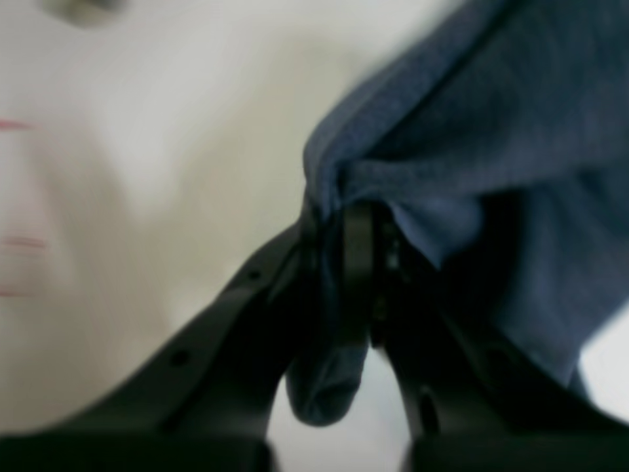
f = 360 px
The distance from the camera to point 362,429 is 0.225 m.
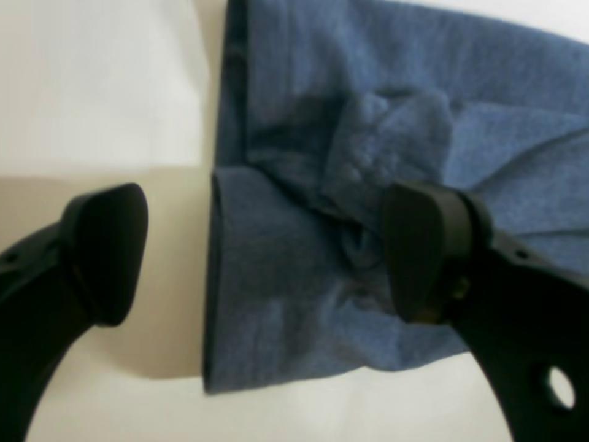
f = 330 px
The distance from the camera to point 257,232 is 0.115 m.
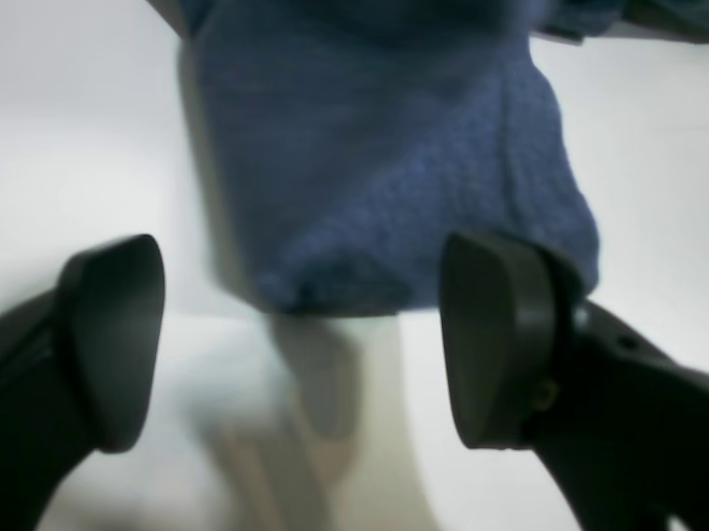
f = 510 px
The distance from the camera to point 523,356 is 0.077 m.
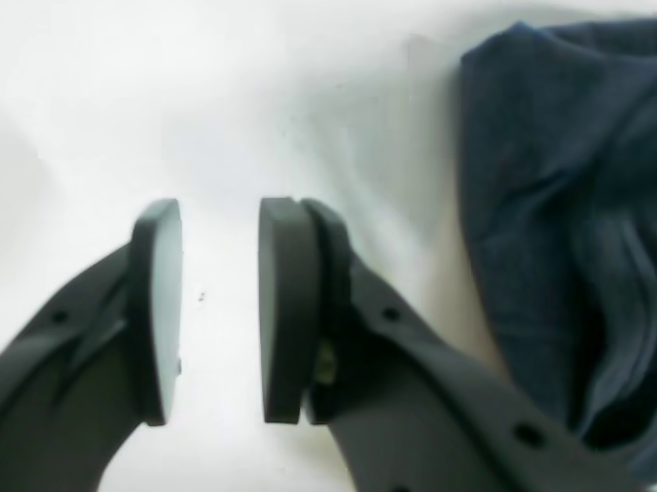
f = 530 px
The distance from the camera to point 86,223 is 0.153 m.
